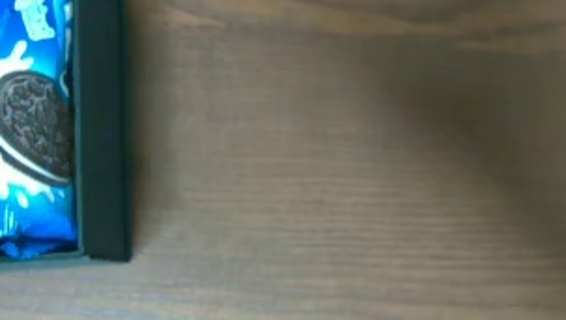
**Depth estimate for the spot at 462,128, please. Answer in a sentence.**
The camera is 37.2 cm from the spot at 462,128.

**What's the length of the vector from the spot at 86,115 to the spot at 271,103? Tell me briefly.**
Roughly 11.5 cm in a straight line.

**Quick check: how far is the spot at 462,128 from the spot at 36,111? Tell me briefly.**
About 23.4 cm, straight-line.

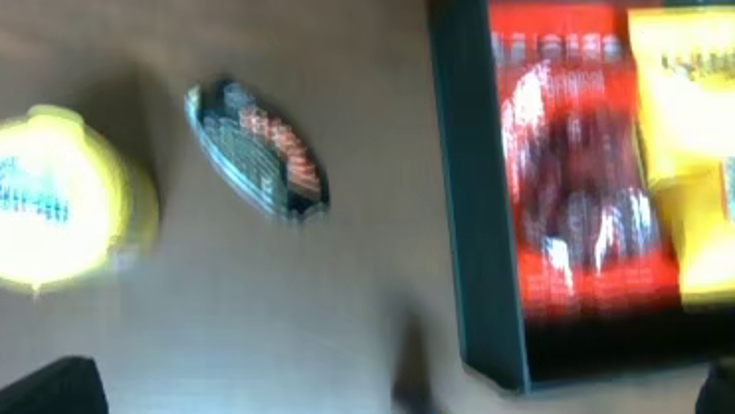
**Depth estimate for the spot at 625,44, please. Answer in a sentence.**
The camera is 31.5 cm from the spot at 625,44.

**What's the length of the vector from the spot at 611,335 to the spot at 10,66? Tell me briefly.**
Roughly 31.5 cm in a straight line.

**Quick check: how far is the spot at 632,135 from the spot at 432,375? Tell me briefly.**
About 15.3 cm, straight-line.

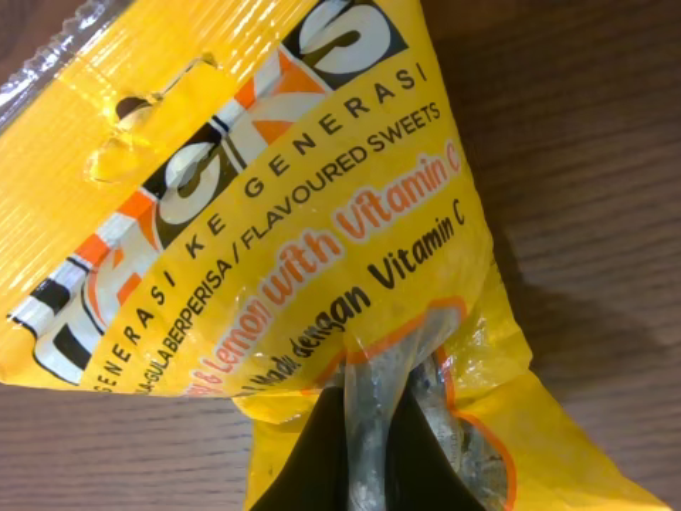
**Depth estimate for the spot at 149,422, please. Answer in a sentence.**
The camera is 15.8 cm from the spot at 149,422.

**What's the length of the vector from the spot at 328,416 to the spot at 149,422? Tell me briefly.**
Roughly 10.4 cm in a straight line.

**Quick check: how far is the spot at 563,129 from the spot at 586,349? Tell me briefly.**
About 5.4 cm, straight-line.

